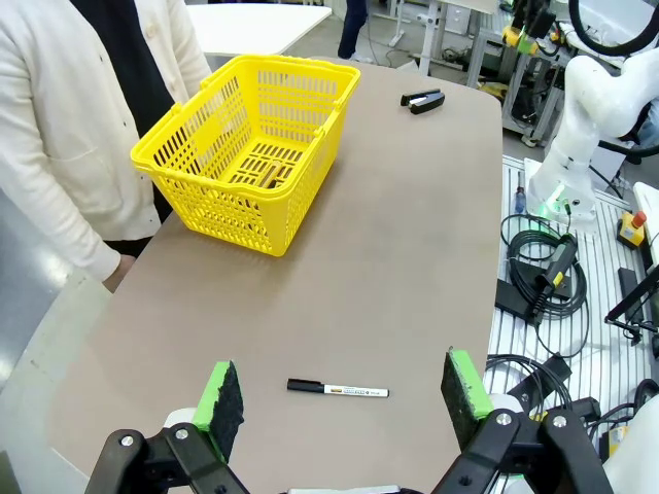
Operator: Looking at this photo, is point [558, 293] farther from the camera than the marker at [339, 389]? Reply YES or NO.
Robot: YES
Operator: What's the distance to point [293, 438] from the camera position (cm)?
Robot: approx. 44.1 cm
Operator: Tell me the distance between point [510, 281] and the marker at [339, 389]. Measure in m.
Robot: approx. 0.487 m
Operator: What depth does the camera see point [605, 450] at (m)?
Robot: approx. 0.493 m
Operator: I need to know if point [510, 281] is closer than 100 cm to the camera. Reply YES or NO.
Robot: YES
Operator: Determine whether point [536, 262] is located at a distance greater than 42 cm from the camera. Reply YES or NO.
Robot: YES
